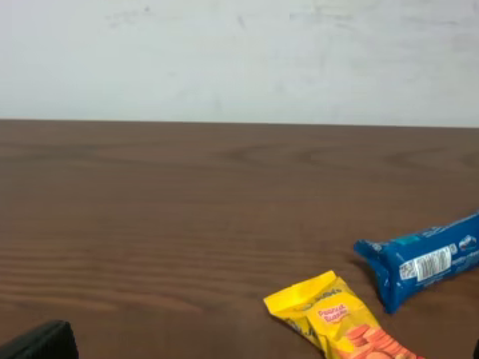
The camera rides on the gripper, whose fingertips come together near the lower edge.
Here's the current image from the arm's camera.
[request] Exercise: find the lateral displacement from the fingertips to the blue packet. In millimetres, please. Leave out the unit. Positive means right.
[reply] 122
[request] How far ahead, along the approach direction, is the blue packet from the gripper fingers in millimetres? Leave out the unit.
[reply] 196
